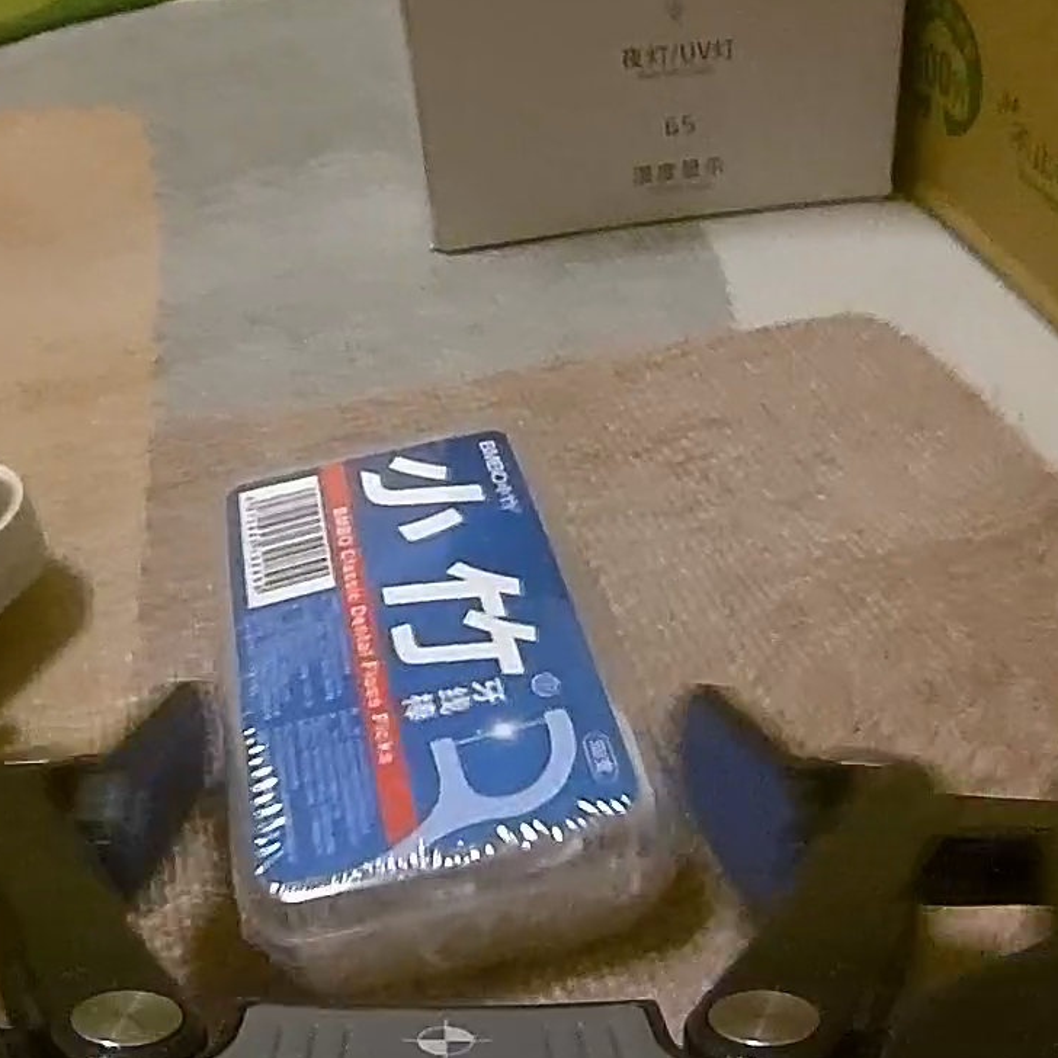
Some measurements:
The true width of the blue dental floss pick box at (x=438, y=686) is 4.5 cm.
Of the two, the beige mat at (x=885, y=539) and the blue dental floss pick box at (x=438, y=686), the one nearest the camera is the blue dental floss pick box.
